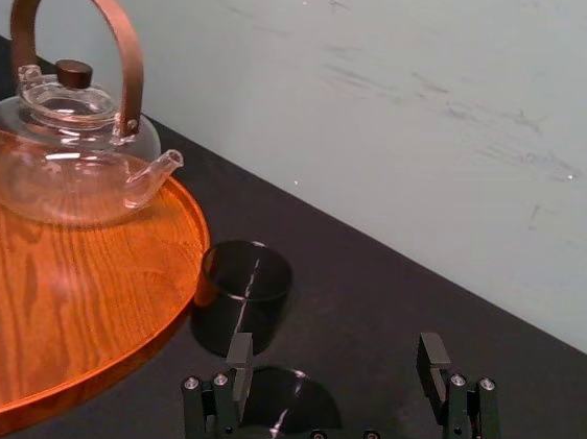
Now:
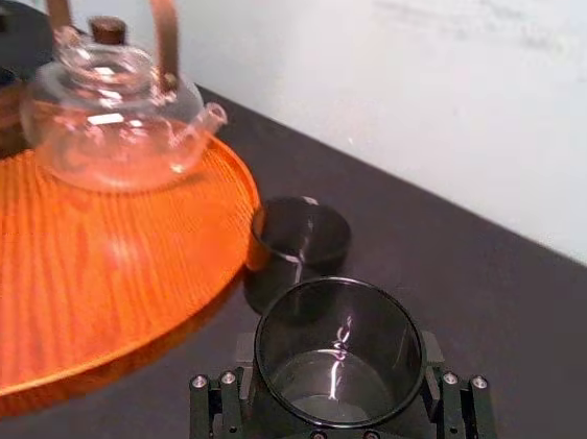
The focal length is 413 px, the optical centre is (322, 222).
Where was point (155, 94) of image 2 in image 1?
[115, 135]
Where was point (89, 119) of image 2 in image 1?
[46, 156]
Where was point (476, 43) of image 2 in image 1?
[409, 110]
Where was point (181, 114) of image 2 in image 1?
[139, 155]
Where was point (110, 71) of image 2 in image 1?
[71, 110]
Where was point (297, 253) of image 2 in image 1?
[242, 292]
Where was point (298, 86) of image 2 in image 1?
[250, 130]
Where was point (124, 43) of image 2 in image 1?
[88, 85]
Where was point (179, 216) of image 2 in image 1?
[130, 251]
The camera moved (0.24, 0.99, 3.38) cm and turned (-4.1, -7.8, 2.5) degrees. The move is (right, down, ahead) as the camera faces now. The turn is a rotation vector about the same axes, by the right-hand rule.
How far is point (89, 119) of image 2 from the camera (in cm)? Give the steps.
Match in image 1: (46, 156)
Lens distortion: small
Corrected for the turn = (46, 156) rotated by (4.1, 7.8, -2.5) degrees = (115, 142)
Shift in x = 115 - 89 = 26 px
Pixels from centre = 115 - 322 = -207 px
Depth = (focal length * move right - pixels from centre * move ahead) / shift = (413 * 0.24 - (-207) * 3.38) / 26 = (99.12 - (-699.66)) / 26 = 798.78 / 26 = 30.7 cm
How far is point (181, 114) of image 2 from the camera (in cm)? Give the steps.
Match in image 1: (139, 155)
Lens distortion: small
Corrected for the turn = (139, 155) rotated by (4.1, 7.8, -2.5) degrees = (198, 135)
Shift in y = 135 - 114 = 21 px
Pixels from centre = 135 - 222 = -87 px
Depth = (focal length * move down - pixels from centre * move ahead) / shift = (413 * 0.99 - (-87) * 3.38) / 21 = (408.87 - (-294.06)) / 21 = 702.93 / 21 = 33.5 cm
